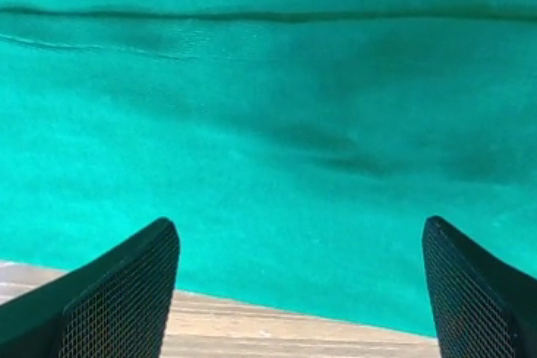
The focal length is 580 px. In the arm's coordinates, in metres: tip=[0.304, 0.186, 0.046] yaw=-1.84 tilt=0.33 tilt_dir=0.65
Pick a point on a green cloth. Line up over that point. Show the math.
Green cloth: at (297, 31)
Spot straight below the gripper: (328, 153)
Error right in the image ~ -0.008 m
Error up in the image ~ 0.040 m
Image right, in the arm's axes = (cos(yaw), sin(yaw)) = (cos(-1.84), sin(-1.84)) = (-0.266, -0.964)
Image up, in the arm's axes = (-sin(yaw), cos(yaw)) = (0.964, -0.266)
Move = error right * image right + error up * image up = -0.008 * (-0.266, -0.964) + 0.040 * (0.964, -0.266) = (0.041, -0.003) m
Target = tip + move = (0.304, 0.186) + (0.041, -0.003) = (0.345, 0.183) m
Length of the move = sqrt(0.041**2 + (-0.003)**2) = 0.041 m
Lined up already (within 0.02 m)? 0.041 >= 0.02, so no
